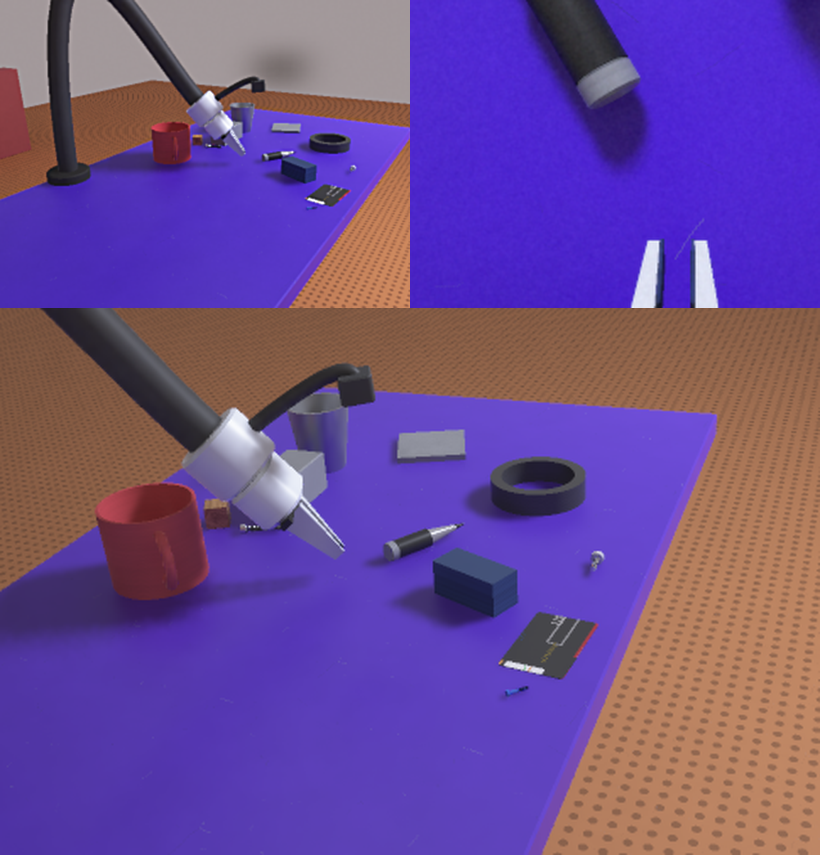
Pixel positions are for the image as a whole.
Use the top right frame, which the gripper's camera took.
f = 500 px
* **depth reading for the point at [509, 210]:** 17 centimeters
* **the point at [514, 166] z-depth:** 17 centimeters
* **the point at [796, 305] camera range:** 16 centimeters
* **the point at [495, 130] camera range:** 17 centimeters
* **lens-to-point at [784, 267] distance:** 16 centimeters
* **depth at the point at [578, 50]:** 15 centimeters
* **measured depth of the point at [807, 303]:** 16 centimeters
